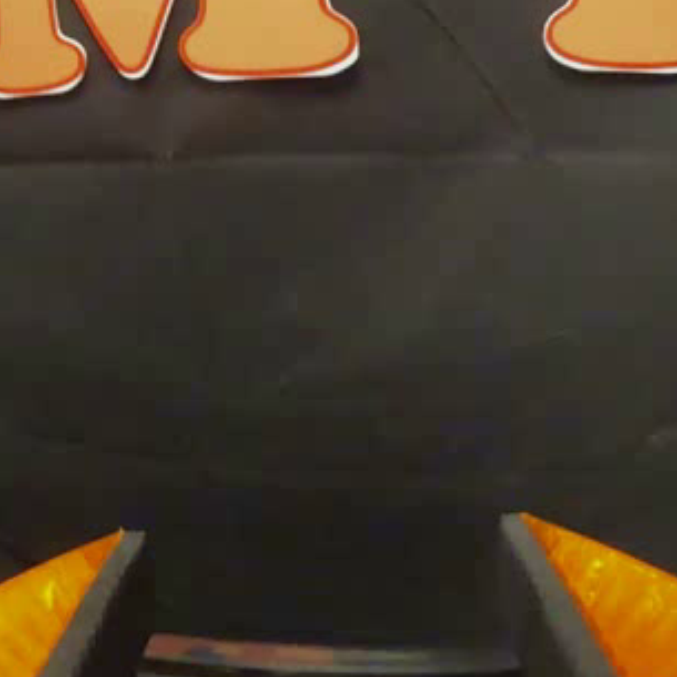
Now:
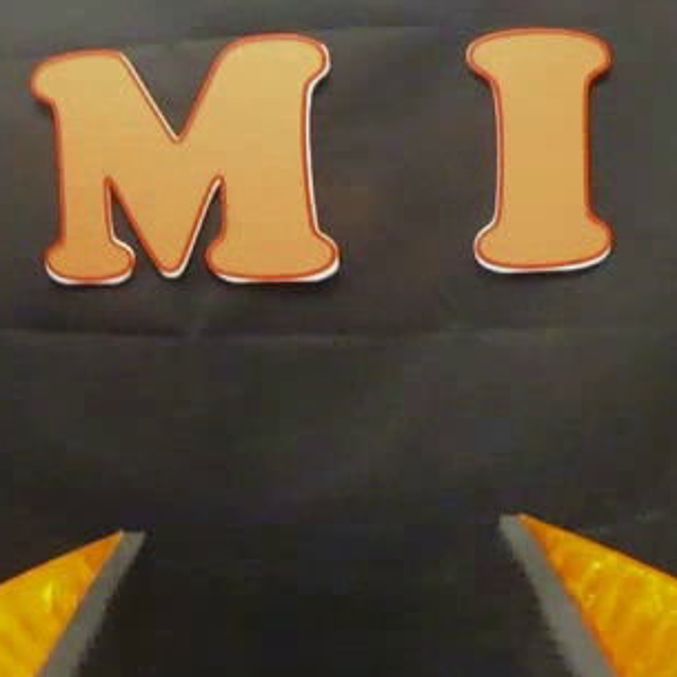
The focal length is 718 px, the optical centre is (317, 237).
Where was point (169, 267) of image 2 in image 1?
[131, 66]
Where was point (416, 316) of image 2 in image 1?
[464, 128]
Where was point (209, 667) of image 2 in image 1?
[202, 591]
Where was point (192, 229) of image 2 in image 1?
[159, 14]
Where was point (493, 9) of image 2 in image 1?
out of view
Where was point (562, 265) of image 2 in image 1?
[659, 66]
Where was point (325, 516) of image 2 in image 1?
[341, 404]
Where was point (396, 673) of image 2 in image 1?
[427, 603]
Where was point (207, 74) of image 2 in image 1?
out of view
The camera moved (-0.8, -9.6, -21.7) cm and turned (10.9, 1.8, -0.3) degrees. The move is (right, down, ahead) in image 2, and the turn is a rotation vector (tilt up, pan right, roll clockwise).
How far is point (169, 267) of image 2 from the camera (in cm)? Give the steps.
Same point in image 1: (131, 66)
Lens distortion: too large to triangulate
Depth ~ 84.0 cm
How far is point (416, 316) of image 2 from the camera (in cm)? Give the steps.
Same point in image 1: (464, 128)
Lens distortion: too large to triangulate
Depth ~ 81.3 cm
